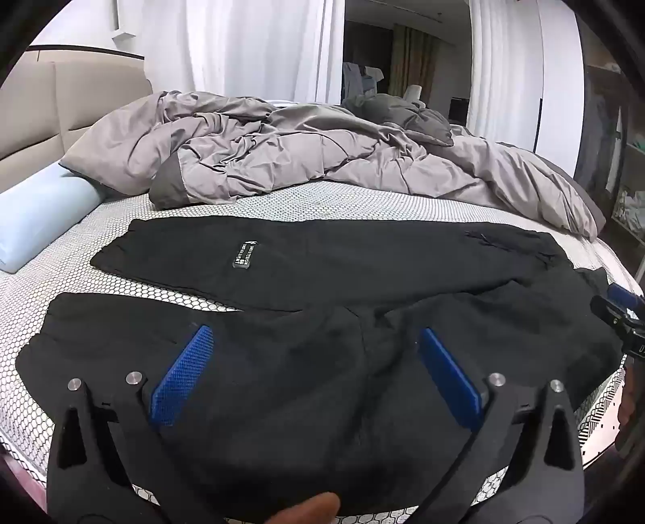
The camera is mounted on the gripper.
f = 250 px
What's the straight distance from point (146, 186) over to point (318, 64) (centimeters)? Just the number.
151.9

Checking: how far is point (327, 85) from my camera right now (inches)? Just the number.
58.6

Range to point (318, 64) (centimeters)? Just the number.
138.5

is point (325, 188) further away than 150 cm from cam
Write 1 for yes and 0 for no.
0

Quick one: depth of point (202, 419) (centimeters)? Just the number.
14.1

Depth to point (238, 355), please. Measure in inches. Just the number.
7.9

